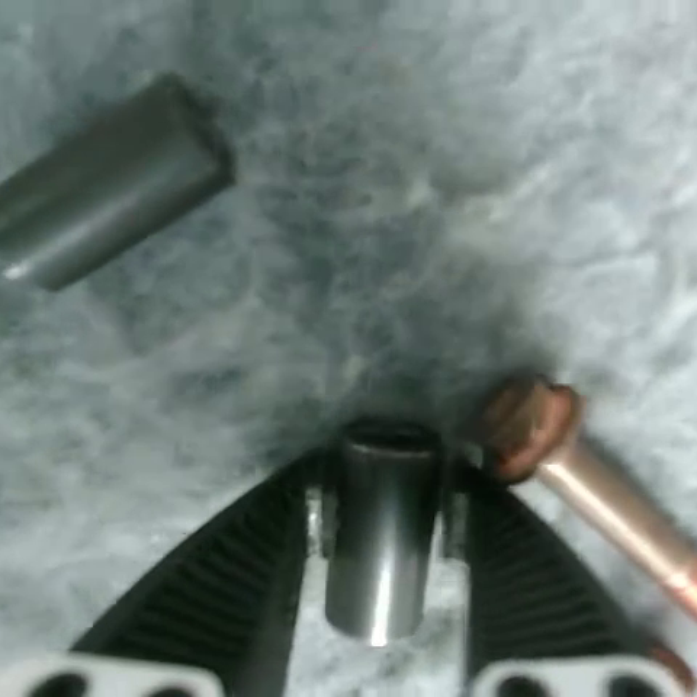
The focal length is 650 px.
Operator: Tell me how far into the scene the smooth dark cylindrical sleeve located at (150, 159) sits, measured from the camera. Reply in plain English.
Robot: Measured from the camera, the smooth dark cylindrical sleeve located at (150, 159) is 93 mm away.
Operator: I'm wondering how far the smooth dark cylindrical sleeve located at (150, 159) is from the coppery round-headed bolt located at (527, 421). Reply in plain English.
Robot: The coppery round-headed bolt located at (527, 421) and the smooth dark cylindrical sleeve located at (150, 159) sit about 75 mm from each other.
Operator: What's the overall length of the smooth dark cylindrical sleeve located at (150, 159)? Reply in plain English.
Robot: The estimated length of the smooth dark cylindrical sleeve located at (150, 159) is 36 mm.
